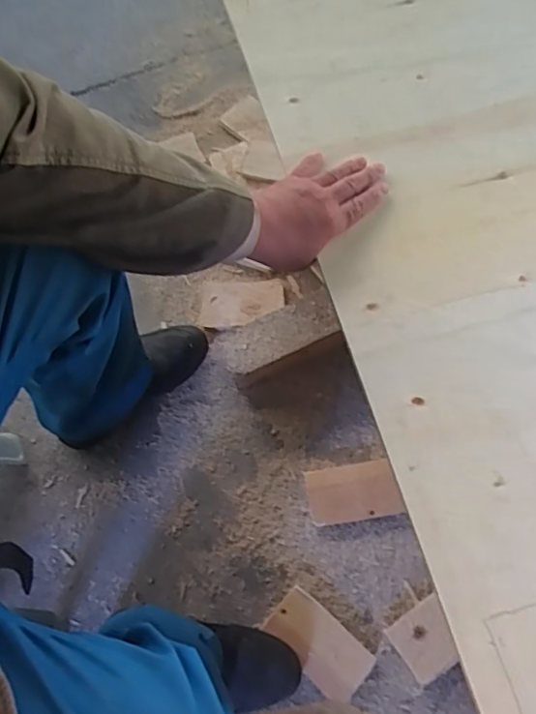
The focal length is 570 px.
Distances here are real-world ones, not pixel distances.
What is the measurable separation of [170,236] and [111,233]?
0.052 meters

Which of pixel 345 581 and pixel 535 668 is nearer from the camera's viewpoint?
pixel 535 668

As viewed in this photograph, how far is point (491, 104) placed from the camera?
26.48 inches

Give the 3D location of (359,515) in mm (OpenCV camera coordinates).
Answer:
(136, 235, 840)

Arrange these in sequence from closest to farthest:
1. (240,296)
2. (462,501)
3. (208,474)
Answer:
(462,501), (208,474), (240,296)

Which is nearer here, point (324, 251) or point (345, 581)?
point (324, 251)

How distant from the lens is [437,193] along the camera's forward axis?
632 mm

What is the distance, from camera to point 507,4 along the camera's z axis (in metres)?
0.795

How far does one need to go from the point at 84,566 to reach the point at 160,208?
60.6cm

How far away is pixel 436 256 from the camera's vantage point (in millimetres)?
594

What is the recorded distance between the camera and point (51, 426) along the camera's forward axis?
2.667 ft

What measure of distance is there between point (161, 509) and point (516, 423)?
552 millimetres

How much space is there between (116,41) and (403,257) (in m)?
0.986

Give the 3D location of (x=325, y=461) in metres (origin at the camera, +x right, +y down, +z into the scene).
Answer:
(0.089, 0.163, 0.877)

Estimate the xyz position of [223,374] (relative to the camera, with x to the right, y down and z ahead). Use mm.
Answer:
(-75, 30, 939)

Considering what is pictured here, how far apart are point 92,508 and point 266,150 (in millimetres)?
712

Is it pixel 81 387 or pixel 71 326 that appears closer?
pixel 71 326

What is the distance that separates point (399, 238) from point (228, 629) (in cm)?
56.3

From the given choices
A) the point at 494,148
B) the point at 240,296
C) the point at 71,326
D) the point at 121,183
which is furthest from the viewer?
the point at 240,296

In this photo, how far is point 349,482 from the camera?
86.0 centimetres

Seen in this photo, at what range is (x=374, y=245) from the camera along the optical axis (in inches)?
23.64

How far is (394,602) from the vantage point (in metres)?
0.798

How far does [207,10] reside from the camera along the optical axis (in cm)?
124.1
